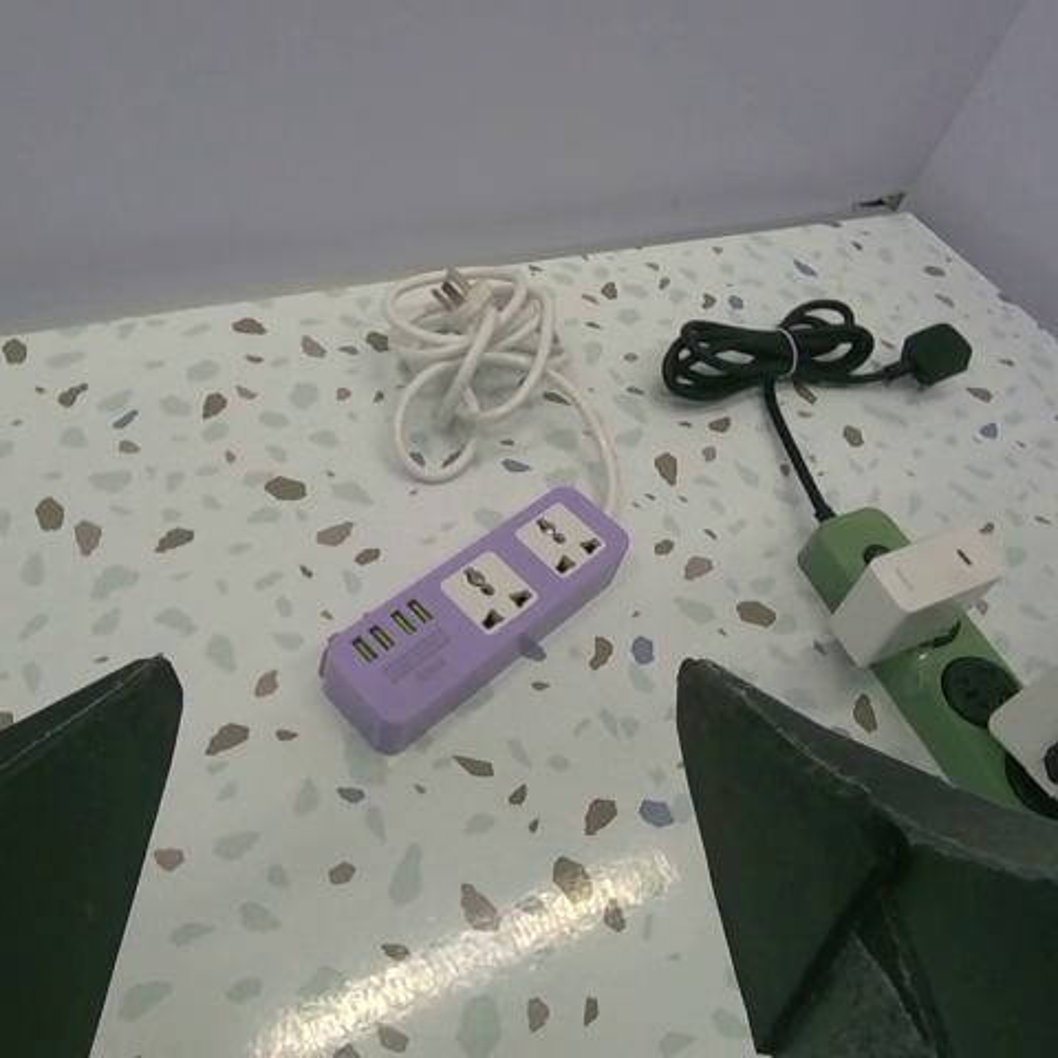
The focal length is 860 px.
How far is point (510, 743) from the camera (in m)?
0.378
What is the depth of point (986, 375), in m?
0.616
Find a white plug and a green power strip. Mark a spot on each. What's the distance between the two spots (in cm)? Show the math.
White plug: pixel (915, 589), depth ≈ 36.1 cm
Green power strip: pixel (843, 545), depth ≈ 44.5 cm
Difference across the image ≈ 1.8 cm
Depth difference = 44.5 - 36.1 = 8.4 cm
Distance = √(difference across the image² + depth difference²) = √(1.8² + 8.4²) = 8.6 cm
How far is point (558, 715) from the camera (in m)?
0.391
